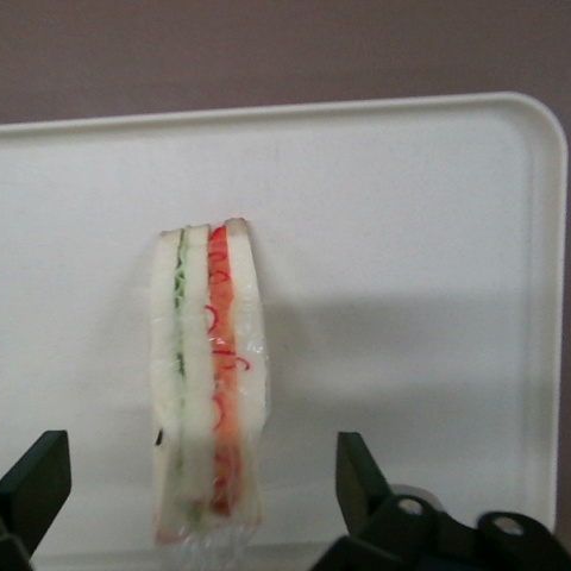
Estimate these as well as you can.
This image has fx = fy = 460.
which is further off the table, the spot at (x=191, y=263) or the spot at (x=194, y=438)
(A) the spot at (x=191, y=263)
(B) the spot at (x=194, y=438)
B
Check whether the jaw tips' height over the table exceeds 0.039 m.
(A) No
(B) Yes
B
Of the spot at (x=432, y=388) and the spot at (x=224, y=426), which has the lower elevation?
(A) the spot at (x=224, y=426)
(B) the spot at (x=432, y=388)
B
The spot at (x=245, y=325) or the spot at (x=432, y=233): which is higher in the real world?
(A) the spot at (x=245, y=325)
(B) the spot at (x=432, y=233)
A
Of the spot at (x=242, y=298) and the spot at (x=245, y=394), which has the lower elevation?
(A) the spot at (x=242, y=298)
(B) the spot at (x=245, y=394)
A
